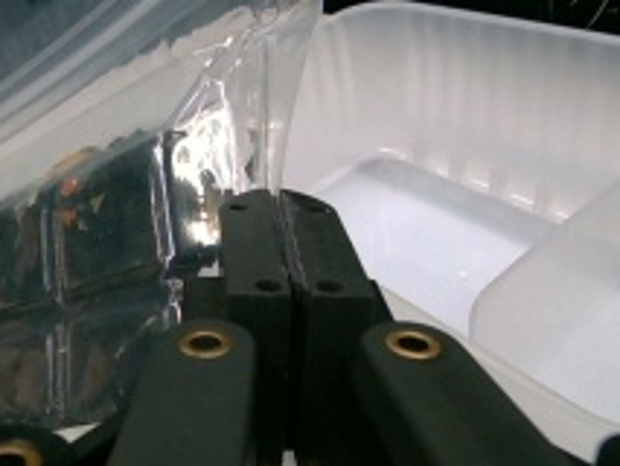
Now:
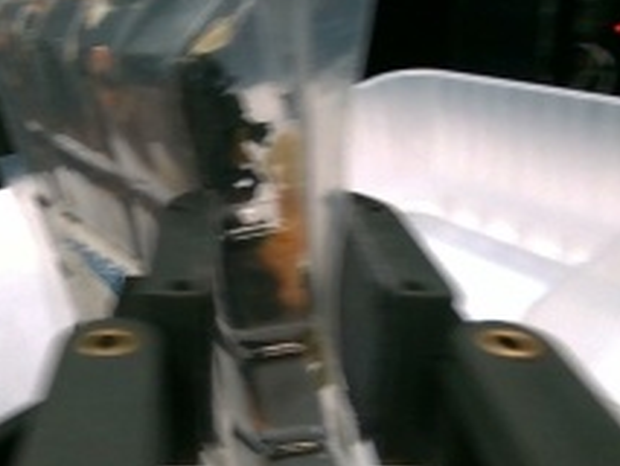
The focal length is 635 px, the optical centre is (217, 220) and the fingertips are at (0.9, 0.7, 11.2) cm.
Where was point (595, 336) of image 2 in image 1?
[571, 303]
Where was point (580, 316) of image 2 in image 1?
[557, 279]
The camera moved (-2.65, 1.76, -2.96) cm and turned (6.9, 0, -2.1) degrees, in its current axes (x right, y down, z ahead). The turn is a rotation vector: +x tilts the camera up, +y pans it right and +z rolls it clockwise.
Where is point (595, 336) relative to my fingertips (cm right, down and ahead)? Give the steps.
Same point in image 1: (571, 303)
Lens distortion: small
With the camera's turn undone = (571, 303) rotated by (-6.9, 0, 2.1) degrees = (575, 396)
Parallax in y = 396 - 336 = 60 px
Pixels from centre = 396 - 220 = 176 px
Depth = (focal length · move down - pixels from centre · move ahead) / parallax = (635 · 1.76 - 176 · (-2.96)) / 60 = (1117.6 - (-520.96)) / 60 = 1638.56 / 60 = 27.3 cm
Right of the camera = (x - centre x) · depth / focal length = (595 - 217) · 27.3 / 635 = 16.3 cm
Down from the camera = (y - centre y) · depth / focal length = (336 - 220) · 27.3 / 635 = 5.0 cm
Offset = (right, down, depth) - fingertips = (16.3, 5.0, 27.3) - (0.9, 0.7, 11.2) = (15.4, 4.3, 16.1) cm
Between the fingers? no
